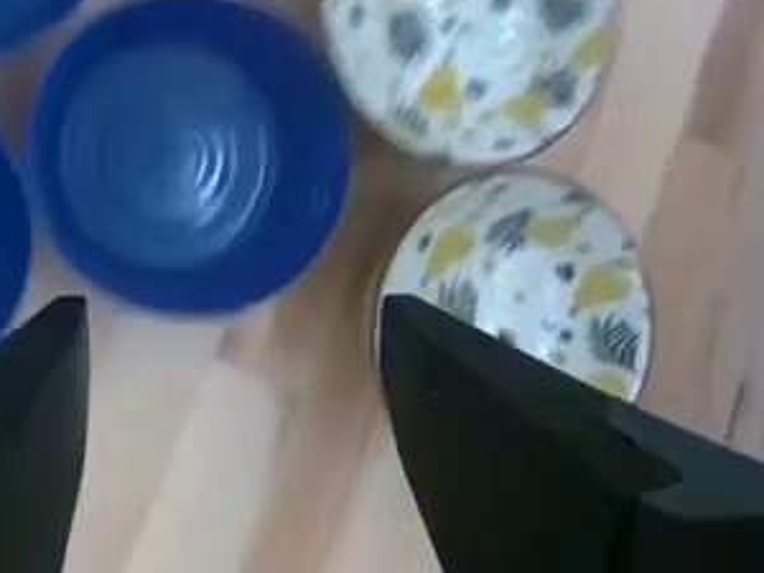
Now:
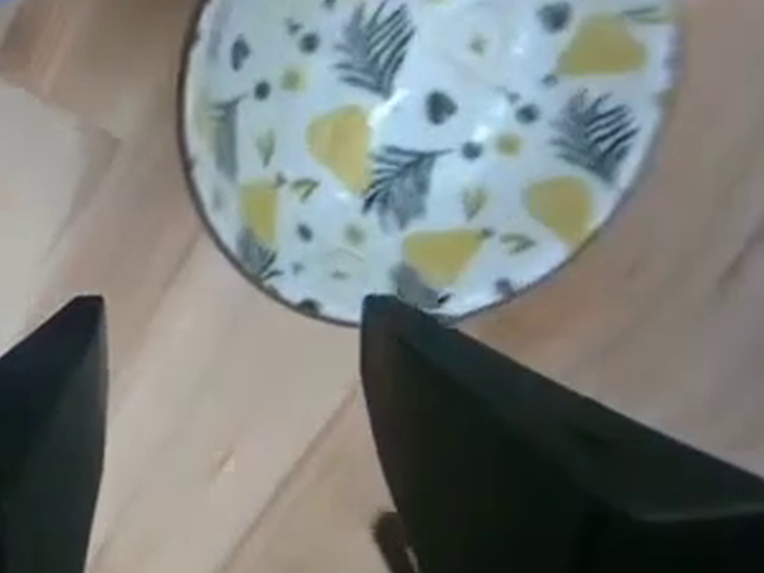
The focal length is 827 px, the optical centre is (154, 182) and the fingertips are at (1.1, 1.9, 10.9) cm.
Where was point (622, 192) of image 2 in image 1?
[642, 372]
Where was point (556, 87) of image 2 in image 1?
[579, 315]
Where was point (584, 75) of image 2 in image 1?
[593, 305]
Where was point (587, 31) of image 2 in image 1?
[588, 278]
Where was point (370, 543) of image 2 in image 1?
out of view
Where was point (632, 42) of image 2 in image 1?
[618, 280]
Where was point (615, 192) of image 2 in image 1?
[638, 373]
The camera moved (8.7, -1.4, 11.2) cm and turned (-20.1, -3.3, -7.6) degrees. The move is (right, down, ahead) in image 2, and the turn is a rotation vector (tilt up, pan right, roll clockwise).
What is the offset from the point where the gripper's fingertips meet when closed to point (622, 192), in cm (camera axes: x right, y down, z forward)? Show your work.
Same point in image 1: (642, 372)
Lens distortion: too large to triangulate
Depth by eye ≈ 19.7 cm
Right of the camera ≈ 11.3 cm
Down from the camera ≈ 0.2 cm
From the fingertips = (right, down, depth) - fingertips = (11.3, 0.2, 19.7) - (1.1, 1.9, 10.9) = (10.2, -1.7, 8.8) cm
Would closing now pinch that exact spot? no
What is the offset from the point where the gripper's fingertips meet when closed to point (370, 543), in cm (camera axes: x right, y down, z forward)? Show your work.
Same point in image 1: out of view, so can't triangulate
Depth by eye ≈ 29.9 cm
Right of the camera ≈ 7.9 cm
Down from the camera ≈ 13.2 cm
From the fingertips = (right, down, depth) - fingertips = (7.9, 13.2, 29.9) - (1.1, 1.9, 10.9) = (6.8, 11.3, 19.0) cm
Would closing now pinch that exact spot? no
